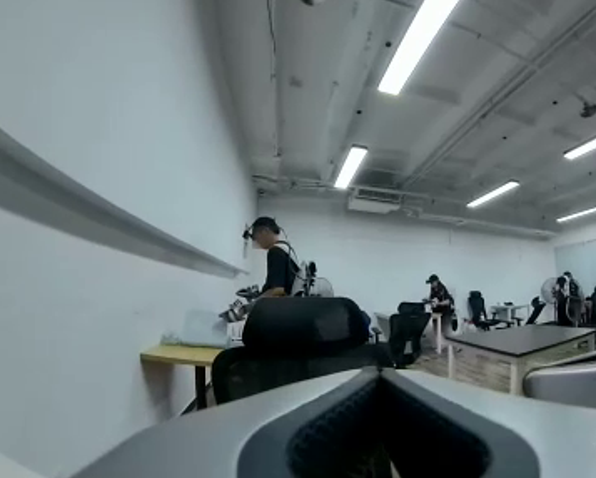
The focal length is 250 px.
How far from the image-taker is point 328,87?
97.82 inches

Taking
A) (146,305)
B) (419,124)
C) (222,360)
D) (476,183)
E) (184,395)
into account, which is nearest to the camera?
(222,360)

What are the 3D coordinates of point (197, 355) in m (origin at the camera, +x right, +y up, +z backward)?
(-0.659, -0.715, -1.532)

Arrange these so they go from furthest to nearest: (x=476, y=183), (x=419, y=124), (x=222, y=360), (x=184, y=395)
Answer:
(x=476, y=183) > (x=419, y=124) > (x=184, y=395) > (x=222, y=360)

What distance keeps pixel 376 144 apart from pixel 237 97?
199.8 cm

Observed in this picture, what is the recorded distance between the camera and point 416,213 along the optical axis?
4415 millimetres

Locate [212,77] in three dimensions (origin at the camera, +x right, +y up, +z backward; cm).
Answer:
(-76.0, 131.1, -194.1)

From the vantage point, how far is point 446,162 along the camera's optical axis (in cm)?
376.4

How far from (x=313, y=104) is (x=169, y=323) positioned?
8.510 ft

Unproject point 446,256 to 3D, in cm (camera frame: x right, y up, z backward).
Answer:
(310.5, -36.6, -465.5)

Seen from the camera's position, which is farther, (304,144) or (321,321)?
(304,144)

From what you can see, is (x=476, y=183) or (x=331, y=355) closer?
(x=331, y=355)

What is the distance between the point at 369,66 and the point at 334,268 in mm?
3385

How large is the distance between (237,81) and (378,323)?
422.3 cm

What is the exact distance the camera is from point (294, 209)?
15.821ft

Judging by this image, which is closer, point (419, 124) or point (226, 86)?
point (226, 86)

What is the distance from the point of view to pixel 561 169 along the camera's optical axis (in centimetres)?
305.8

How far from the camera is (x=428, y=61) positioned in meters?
1.983

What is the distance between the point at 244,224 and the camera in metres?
3.869

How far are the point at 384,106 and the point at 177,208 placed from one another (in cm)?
248.3

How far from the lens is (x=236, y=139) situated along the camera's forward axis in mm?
2961

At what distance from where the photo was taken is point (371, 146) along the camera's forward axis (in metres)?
3.509

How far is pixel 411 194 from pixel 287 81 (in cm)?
275.4
